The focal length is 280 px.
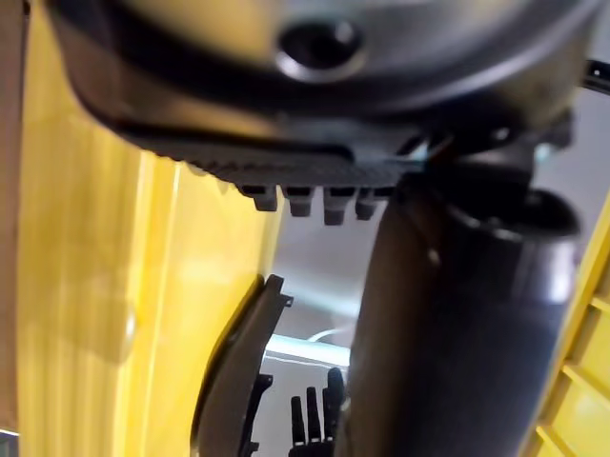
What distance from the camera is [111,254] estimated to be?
0.100 metres

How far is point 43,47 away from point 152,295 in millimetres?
89

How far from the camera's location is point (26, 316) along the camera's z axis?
0.330ft

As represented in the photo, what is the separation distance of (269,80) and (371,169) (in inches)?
1.05

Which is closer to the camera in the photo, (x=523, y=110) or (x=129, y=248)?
(x=523, y=110)

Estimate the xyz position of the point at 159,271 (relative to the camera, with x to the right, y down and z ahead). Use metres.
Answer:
(-0.066, 0.012, 0.119)

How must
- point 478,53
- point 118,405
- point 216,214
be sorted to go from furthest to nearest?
point 216,214
point 118,405
point 478,53

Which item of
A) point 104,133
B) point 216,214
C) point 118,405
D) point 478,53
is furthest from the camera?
point 216,214

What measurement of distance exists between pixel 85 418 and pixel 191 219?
9.2cm

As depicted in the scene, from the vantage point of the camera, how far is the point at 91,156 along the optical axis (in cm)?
8.9

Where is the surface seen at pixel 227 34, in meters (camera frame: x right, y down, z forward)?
(-0.013, -0.030, 0.040)

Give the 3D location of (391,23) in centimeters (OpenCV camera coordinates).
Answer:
(1.0, -3.1, 4.0)

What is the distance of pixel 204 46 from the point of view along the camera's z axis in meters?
0.042

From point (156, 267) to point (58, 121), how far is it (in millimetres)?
58

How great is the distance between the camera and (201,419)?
0.242 meters

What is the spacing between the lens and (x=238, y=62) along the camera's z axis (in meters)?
0.043

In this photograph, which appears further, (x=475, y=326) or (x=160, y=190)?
(x=160, y=190)

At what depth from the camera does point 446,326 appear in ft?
0.146

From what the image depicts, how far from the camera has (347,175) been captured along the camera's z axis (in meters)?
0.065

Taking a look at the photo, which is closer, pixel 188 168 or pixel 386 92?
pixel 386 92

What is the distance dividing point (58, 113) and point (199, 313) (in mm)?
127

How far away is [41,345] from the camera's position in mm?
104
